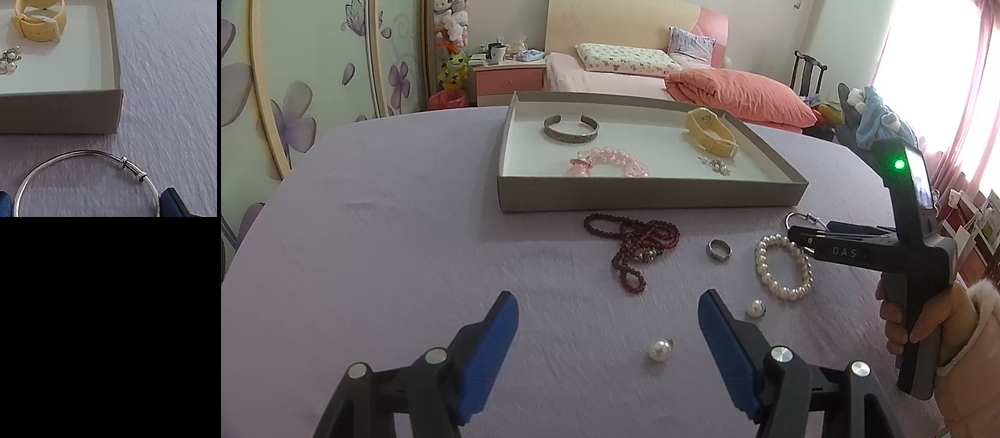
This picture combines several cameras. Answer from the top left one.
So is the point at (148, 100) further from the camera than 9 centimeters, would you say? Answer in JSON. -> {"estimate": true}
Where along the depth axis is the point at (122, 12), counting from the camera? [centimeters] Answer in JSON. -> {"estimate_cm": 26}
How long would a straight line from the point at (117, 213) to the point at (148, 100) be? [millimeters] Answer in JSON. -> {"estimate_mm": 81}
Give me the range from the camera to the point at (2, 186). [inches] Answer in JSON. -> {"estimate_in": 5}
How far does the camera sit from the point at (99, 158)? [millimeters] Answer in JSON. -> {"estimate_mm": 137}
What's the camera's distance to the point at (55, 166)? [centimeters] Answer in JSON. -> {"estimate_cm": 13}
